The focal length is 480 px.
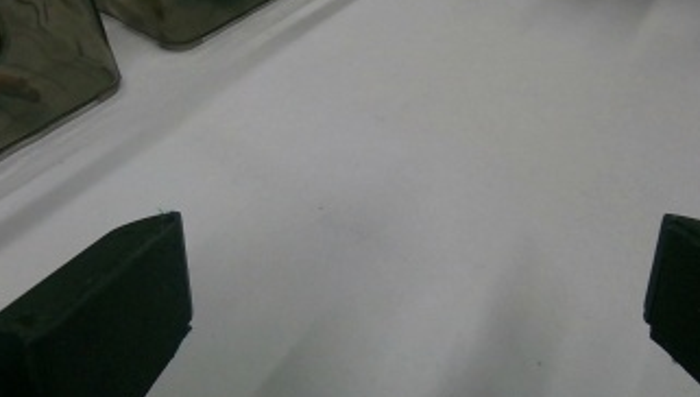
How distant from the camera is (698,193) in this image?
0.176 m

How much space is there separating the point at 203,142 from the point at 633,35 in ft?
0.752

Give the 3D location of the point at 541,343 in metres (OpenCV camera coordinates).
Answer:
(0.055, 0.042, 0.133)

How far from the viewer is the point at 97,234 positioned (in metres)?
0.147

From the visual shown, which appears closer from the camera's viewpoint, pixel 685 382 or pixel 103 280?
pixel 103 280

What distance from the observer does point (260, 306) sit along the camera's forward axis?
13.6 centimetres

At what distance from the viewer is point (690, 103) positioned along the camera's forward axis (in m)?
0.212

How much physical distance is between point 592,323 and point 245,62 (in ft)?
0.548

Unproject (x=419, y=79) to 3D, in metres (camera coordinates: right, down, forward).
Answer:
(0.031, -0.052, 0.208)

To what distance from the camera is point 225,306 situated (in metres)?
0.135

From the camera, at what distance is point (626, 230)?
0.162 m

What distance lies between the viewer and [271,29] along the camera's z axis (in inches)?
8.82

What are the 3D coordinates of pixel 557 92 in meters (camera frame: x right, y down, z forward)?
(0.094, -0.048, 0.210)

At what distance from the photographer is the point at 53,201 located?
154mm

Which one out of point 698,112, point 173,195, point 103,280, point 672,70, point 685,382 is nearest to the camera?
point 103,280

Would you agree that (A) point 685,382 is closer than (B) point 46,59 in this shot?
Yes

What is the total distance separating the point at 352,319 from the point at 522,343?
0.049 m

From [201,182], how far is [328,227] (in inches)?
1.83

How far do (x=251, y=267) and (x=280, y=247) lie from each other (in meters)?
0.011

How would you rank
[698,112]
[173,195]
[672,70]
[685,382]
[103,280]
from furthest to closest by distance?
[672,70] > [698,112] > [173,195] > [685,382] > [103,280]

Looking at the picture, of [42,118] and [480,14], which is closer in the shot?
[42,118]

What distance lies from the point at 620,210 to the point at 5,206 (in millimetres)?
206

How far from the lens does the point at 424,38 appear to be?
229mm
